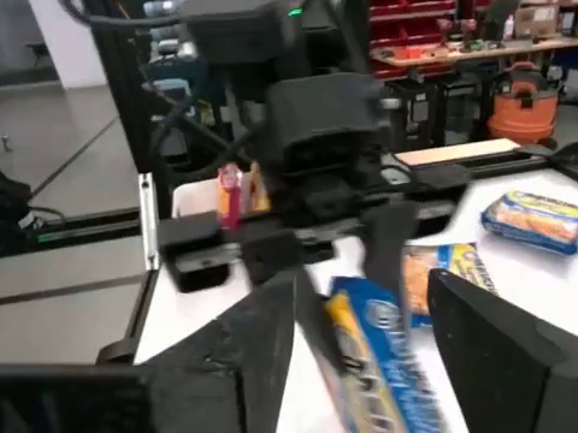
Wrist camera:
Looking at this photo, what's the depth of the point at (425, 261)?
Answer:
It's about 46.0 centimetres away.
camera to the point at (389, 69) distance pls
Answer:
About 301.5 centimetres from the camera.
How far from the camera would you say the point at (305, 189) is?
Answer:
Roughly 22.2 centimetres from the viewpoint.
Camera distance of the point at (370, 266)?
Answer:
Approximately 20.8 centimetres.
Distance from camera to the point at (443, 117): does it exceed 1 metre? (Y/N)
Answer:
Y
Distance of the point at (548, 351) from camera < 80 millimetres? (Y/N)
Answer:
Y
